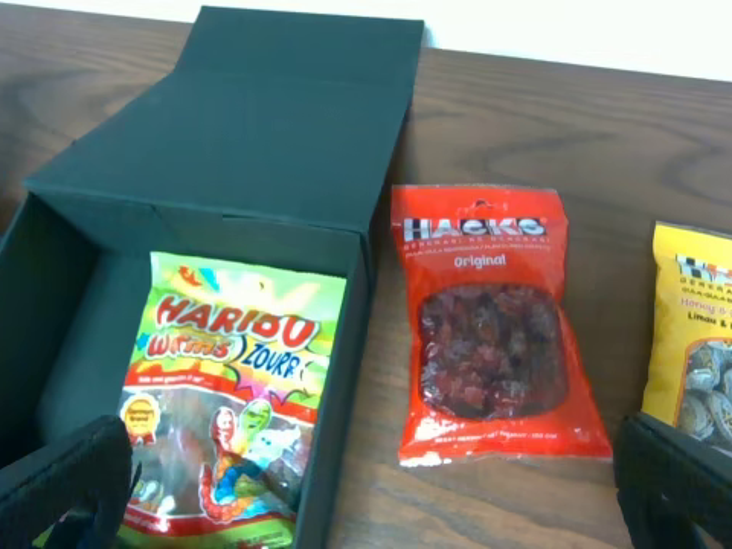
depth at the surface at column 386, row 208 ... 349 mm
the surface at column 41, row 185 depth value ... 275 mm
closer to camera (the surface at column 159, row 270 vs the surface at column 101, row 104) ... the surface at column 159, row 270
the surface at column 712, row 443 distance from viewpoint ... 254 mm
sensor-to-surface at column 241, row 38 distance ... 417 mm
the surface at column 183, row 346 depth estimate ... 290 mm
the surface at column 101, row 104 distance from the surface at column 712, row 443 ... 481 mm
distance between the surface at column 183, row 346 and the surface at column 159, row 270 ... 66 mm
